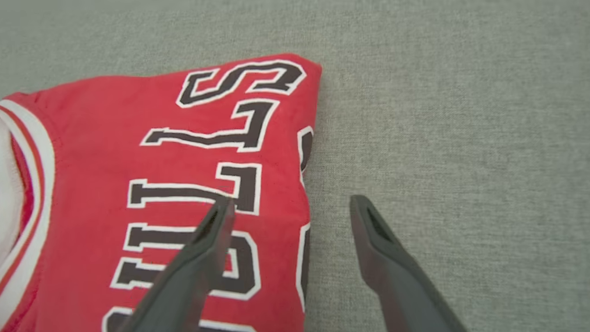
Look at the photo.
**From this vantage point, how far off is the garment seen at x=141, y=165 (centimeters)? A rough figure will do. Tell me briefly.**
Looking through the camera, the garment seen at x=141, y=165 is about 13 cm away.

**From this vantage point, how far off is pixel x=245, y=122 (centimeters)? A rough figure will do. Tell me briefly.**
Looking through the camera, pixel x=245, y=122 is about 14 cm away.

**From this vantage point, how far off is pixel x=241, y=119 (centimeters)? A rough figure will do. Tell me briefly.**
Looking through the camera, pixel x=241, y=119 is about 14 cm away.

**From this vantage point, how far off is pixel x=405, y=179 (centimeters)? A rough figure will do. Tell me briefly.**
Looking through the camera, pixel x=405, y=179 is about 15 cm away.

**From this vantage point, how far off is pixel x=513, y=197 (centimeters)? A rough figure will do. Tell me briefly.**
Looking through the camera, pixel x=513, y=197 is about 14 cm away.

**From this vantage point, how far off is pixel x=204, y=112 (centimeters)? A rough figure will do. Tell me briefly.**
Looking through the camera, pixel x=204, y=112 is about 15 cm away.

